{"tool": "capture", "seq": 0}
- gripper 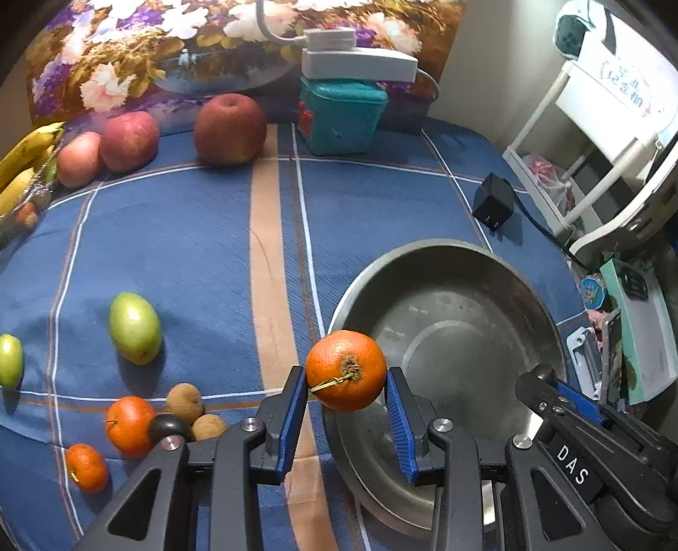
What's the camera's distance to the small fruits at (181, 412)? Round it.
About 13cm

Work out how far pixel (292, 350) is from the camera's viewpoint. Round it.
About 17cm

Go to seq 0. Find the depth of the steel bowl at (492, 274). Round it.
About 22cm

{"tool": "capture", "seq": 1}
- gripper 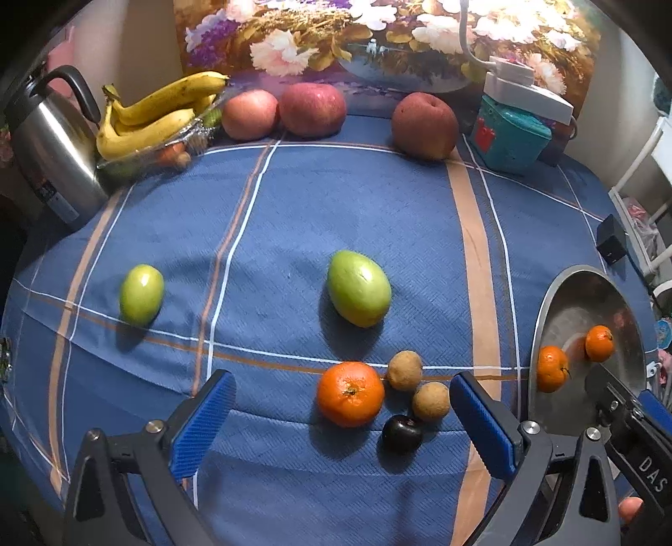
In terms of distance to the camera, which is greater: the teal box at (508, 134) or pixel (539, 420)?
The teal box at (508, 134)

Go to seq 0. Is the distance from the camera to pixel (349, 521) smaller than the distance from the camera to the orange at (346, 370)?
No

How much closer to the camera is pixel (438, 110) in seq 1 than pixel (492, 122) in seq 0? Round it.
23cm

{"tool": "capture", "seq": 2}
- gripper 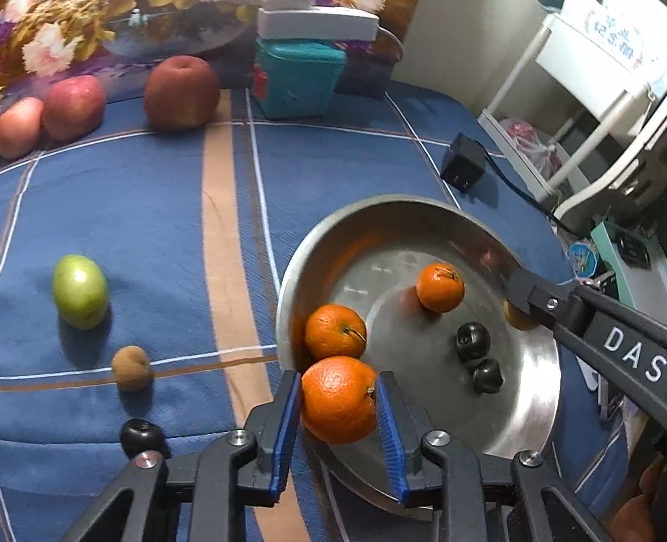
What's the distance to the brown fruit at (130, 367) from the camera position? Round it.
About 13cm

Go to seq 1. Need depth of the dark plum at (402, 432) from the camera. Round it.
About 13cm

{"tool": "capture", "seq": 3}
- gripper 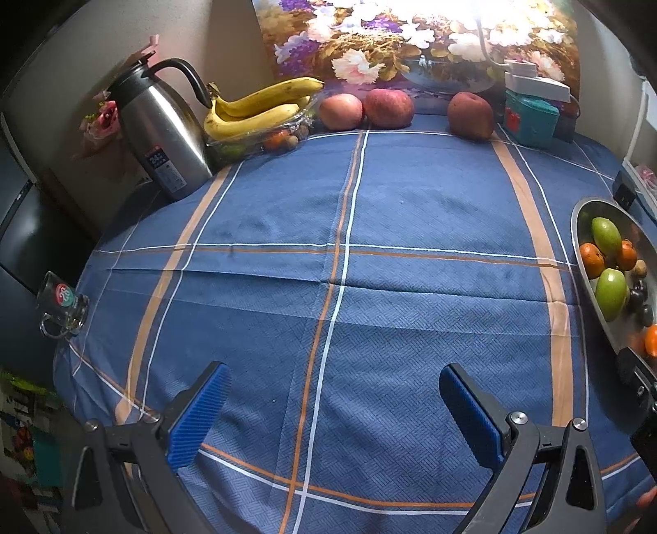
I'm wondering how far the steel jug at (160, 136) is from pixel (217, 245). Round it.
About 23cm

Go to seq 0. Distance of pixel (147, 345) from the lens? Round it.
About 13cm

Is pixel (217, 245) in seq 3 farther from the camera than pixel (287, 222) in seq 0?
Yes

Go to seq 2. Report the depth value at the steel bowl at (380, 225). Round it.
About 23cm

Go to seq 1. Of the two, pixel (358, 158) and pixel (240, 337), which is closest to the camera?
Pixel (240, 337)

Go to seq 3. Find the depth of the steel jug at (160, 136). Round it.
About 27cm

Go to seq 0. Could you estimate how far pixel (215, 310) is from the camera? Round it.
About 17cm

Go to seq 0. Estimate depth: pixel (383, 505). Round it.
About 11cm

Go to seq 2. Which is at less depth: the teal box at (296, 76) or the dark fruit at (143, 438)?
The dark fruit

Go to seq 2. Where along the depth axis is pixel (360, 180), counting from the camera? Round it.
About 28cm

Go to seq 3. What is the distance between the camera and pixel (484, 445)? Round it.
About 6cm

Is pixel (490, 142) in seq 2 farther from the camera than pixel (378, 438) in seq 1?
Yes

